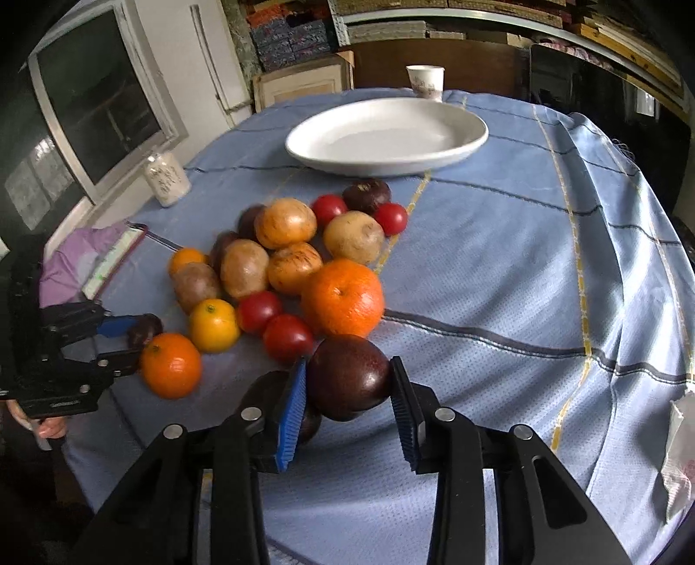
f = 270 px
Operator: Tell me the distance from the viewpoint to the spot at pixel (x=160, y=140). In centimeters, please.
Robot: 98.1 cm
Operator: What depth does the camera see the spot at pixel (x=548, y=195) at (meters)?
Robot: 0.207 m
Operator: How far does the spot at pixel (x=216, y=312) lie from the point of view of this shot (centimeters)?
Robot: 15.4 cm
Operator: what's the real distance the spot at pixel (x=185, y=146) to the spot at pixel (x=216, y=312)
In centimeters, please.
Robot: 146.8 cm
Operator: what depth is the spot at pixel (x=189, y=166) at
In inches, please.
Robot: 17.3 in
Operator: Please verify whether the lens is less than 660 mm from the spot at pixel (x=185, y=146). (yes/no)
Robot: no
